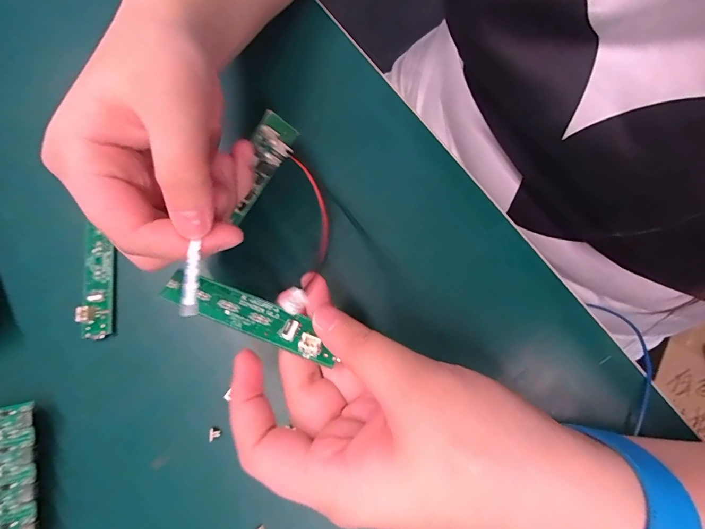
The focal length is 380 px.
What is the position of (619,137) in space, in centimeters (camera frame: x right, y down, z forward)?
(11.2, -5.3, 16.0)

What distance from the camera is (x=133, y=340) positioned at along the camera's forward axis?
0.219 m

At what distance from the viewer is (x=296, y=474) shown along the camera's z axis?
0.127m

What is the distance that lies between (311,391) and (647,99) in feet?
0.582

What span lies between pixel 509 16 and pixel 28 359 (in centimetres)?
31.8

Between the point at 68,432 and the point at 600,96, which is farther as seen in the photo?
the point at 68,432

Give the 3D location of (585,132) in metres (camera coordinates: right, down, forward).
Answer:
(0.103, -0.058, 0.168)

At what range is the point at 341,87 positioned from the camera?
277mm

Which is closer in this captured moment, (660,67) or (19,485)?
(660,67)

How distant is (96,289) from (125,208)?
0.363 feet

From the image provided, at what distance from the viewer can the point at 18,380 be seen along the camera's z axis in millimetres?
219

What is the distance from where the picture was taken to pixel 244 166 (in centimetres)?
18.9

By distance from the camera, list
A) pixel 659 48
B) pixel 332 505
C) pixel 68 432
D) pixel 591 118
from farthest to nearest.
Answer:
pixel 68 432
pixel 591 118
pixel 659 48
pixel 332 505

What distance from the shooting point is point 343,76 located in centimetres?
27.6

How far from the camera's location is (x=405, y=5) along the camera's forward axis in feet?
1.742

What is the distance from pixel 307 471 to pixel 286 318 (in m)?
0.063

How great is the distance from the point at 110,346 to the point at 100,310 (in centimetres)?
2.1

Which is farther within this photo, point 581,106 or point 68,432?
point 68,432

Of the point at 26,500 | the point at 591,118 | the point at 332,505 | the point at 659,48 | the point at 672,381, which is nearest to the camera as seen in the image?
the point at 332,505

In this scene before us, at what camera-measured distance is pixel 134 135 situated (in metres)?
0.146

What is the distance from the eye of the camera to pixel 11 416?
196 mm

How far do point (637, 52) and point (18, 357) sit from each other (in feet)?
1.129

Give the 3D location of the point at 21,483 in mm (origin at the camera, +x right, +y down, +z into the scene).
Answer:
(-165, 109, 190)
